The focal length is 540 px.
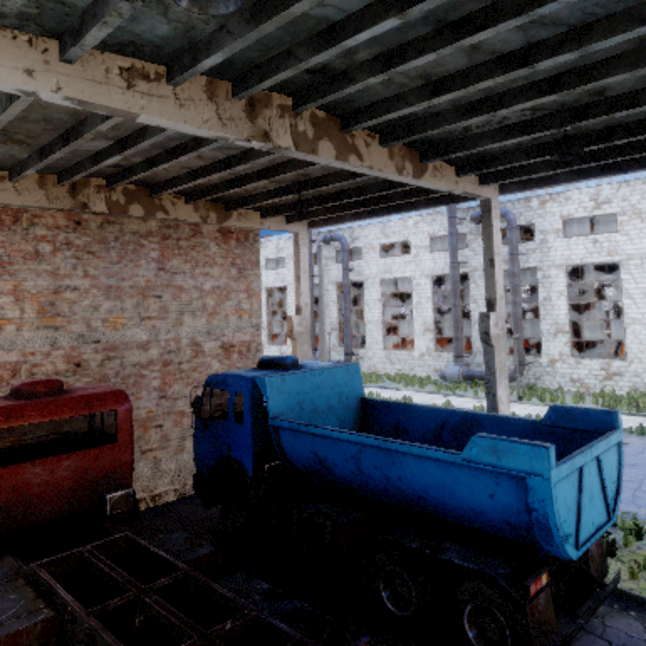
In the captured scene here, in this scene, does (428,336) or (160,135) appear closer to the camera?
(160,135)

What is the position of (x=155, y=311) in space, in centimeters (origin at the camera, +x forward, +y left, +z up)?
(1502, 454, 41)

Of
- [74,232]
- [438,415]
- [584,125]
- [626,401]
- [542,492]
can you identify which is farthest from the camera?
[626,401]

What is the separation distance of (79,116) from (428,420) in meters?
8.63

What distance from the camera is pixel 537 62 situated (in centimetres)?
637

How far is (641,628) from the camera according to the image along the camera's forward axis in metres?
8.64

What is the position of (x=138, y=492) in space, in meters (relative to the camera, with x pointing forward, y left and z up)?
(14.85, 4.75, -4.30)

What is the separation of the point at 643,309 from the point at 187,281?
74.5 ft

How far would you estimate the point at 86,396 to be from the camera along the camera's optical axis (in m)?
10.2

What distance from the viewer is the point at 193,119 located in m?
7.00

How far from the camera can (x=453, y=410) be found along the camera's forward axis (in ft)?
36.0

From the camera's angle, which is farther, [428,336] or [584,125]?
[428,336]

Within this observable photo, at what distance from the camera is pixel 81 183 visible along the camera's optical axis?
12.8 metres

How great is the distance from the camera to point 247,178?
12.6 metres

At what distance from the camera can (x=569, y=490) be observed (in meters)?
7.37

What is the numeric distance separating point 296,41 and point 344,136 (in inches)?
110

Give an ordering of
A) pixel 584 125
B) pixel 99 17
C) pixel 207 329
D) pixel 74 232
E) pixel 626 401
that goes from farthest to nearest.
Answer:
pixel 626 401 > pixel 207 329 > pixel 74 232 > pixel 584 125 > pixel 99 17

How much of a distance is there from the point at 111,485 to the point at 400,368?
2902 cm

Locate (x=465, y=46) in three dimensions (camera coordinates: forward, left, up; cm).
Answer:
(604, -172, 334)

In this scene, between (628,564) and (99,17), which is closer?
(99,17)

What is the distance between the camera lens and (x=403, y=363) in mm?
37651

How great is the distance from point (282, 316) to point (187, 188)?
159 feet

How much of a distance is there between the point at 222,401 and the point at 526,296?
216 feet
